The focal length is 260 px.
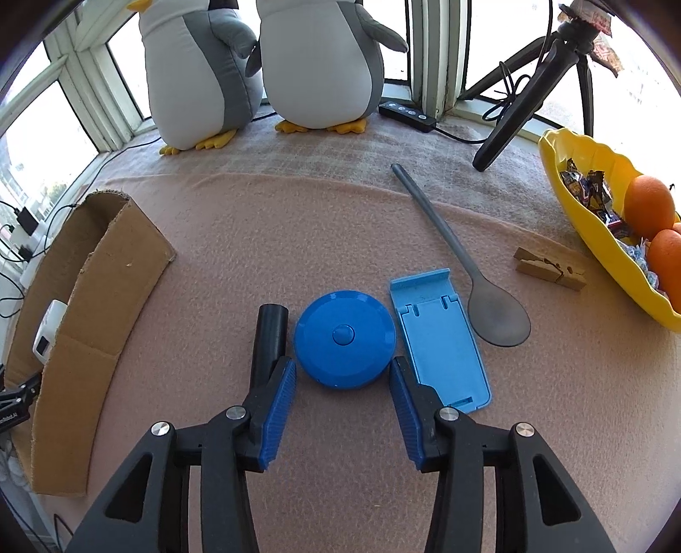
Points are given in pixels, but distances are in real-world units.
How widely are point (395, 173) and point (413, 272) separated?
0.311 ft

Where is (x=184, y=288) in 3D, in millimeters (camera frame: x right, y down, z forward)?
(-114, -5, 167)

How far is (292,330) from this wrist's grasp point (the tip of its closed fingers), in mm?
36

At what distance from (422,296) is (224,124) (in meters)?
0.30

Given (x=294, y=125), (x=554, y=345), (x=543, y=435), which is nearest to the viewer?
(x=543, y=435)

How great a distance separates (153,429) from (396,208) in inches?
7.29

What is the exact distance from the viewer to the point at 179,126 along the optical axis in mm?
244

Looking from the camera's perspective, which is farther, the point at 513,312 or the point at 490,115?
the point at 490,115

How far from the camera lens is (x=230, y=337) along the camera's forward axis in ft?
0.48

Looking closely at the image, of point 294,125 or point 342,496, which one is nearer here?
point 342,496

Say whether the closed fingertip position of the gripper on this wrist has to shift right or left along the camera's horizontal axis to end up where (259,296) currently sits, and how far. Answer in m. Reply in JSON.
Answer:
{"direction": "left", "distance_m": 0.051}

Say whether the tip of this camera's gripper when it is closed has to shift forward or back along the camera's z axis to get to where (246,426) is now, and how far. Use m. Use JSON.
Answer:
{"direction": "back", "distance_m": 0.056}

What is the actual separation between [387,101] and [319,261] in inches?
9.80

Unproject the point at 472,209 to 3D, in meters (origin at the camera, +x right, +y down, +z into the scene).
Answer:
(0.098, -0.065, 0.173)

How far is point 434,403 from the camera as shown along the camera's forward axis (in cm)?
8.3

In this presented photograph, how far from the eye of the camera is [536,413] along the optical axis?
103 mm

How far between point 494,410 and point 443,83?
1.013 ft

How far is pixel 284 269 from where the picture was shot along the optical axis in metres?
0.16

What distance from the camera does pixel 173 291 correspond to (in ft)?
0.55

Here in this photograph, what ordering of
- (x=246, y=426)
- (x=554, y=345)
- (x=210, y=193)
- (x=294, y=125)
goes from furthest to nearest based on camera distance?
(x=294, y=125) → (x=210, y=193) → (x=554, y=345) → (x=246, y=426)

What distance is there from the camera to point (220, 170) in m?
0.24

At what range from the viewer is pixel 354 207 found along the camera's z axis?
18.1 cm

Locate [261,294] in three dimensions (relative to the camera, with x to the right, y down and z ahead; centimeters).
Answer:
(-4.9, -0.1, 15.7)

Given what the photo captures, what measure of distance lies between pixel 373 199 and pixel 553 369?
0.17 m

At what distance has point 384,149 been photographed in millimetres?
217

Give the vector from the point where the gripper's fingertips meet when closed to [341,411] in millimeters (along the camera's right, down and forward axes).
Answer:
(-1, 21, -8)

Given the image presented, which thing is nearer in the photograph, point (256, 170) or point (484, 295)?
point (484, 295)
